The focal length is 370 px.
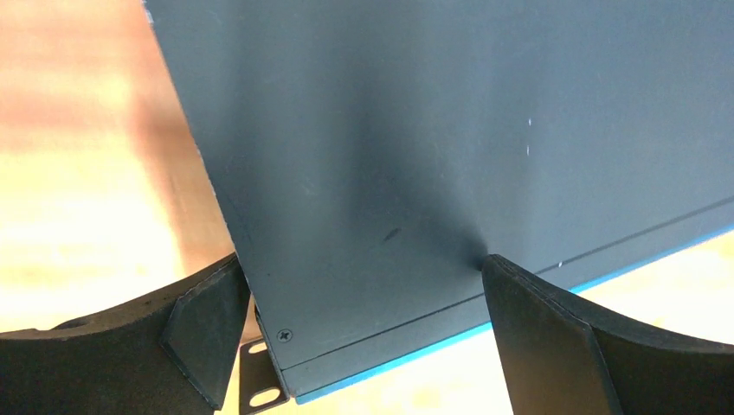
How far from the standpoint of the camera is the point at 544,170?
14.8 cm

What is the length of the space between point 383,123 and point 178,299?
0.08 metres

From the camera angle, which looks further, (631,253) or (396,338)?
(631,253)

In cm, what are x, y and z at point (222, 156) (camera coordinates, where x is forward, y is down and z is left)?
(10.9, -1.6, 4.4)

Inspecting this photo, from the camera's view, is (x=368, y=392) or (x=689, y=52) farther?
(x=368, y=392)

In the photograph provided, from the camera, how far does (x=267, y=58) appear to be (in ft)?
0.34

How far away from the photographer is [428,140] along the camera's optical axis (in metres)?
0.13

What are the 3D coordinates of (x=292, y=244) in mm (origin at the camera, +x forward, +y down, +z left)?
(126, 11, 28)

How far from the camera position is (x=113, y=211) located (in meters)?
0.14

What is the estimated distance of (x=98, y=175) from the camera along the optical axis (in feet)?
0.45

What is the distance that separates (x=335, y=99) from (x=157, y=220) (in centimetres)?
8.9

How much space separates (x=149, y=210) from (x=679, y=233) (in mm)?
248

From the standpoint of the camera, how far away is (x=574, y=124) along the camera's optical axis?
0.475ft

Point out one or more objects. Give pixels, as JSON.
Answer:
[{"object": "metal mounting ear", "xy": [260, 393]}]

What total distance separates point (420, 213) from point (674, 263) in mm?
226

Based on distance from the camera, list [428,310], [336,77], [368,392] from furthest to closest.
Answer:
1. [368,392]
2. [428,310]
3. [336,77]

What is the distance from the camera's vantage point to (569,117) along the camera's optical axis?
0.14 meters

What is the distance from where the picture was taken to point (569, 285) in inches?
6.94
